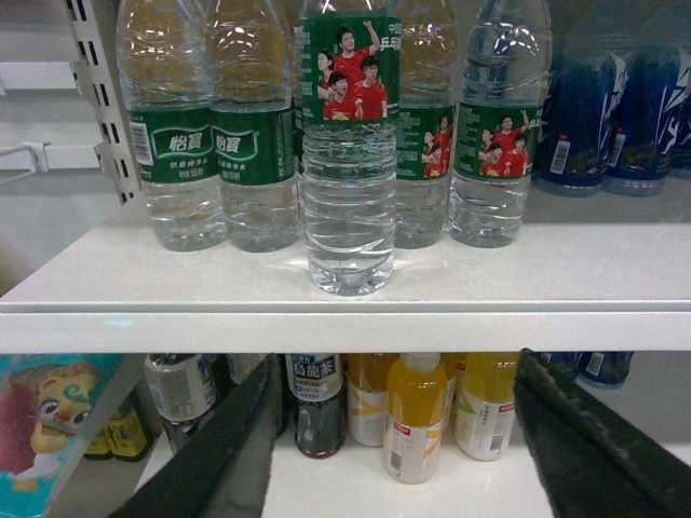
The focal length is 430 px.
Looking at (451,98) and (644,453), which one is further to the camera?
(451,98)

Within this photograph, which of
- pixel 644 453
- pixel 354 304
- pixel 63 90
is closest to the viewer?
pixel 644 453

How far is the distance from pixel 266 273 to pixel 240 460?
0.874 ft

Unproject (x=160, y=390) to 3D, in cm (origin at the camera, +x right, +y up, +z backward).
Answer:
(-19.6, -12.3, -43.5)

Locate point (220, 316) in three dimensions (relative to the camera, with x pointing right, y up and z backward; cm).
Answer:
(-9.1, -3.2, -29.4)

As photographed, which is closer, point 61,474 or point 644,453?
point 644,453

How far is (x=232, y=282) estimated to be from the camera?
0.323m

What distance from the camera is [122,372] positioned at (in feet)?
1.902

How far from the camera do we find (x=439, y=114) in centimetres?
31.6

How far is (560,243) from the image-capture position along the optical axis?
1.245ft

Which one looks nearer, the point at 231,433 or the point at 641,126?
the point at 231,433

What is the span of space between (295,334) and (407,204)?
13.8 centimetres

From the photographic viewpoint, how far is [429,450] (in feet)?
1.524

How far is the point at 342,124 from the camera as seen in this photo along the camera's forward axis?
9.54 inches

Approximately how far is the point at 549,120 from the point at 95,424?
631 mm

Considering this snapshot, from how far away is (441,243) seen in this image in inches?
14.95

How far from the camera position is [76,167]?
568 millimetres

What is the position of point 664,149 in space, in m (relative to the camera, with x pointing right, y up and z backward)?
(0.332, 0.129, -0.458)

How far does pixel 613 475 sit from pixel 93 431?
0.572m

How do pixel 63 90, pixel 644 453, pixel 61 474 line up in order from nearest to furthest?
pixel 644 453, pixel 61 474, pixel 63 90

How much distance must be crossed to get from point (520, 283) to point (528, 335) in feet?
0.137

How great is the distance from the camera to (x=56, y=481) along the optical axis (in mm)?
411

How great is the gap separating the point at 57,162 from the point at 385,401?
0.522m
